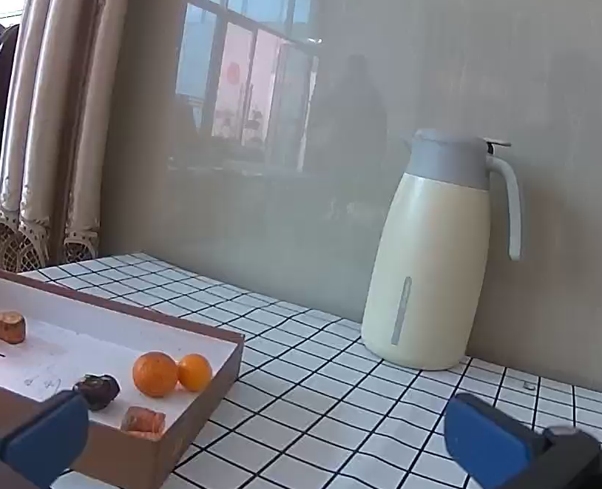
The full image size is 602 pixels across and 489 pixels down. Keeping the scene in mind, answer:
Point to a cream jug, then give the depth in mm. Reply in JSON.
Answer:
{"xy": [423, 260], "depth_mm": 604}

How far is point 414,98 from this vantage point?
719 millimetres

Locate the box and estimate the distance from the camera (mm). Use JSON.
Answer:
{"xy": [1, 400], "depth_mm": 327}

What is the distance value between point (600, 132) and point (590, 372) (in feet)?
1.006

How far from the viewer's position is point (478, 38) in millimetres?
673

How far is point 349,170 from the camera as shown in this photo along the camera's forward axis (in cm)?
76.8

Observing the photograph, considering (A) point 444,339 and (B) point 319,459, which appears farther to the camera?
(A) point 444,339

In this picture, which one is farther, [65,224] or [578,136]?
[65,224]

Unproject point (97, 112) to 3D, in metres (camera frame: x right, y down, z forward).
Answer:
(-0.342, -0.228, 0.874)

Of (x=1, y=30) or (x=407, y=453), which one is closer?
(x=407, y=453)

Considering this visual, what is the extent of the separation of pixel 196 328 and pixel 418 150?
0.319 metres

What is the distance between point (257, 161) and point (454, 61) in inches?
12.92

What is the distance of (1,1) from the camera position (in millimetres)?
1268

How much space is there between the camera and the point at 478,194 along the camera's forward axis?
59.8 cm

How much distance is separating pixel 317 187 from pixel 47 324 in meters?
0.418

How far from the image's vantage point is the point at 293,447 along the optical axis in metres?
0.423

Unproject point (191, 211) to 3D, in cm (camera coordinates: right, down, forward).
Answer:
(-17.9, -5.4, 88.9)

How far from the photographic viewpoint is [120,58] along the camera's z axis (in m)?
0.935

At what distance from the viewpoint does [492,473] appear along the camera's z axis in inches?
4.20
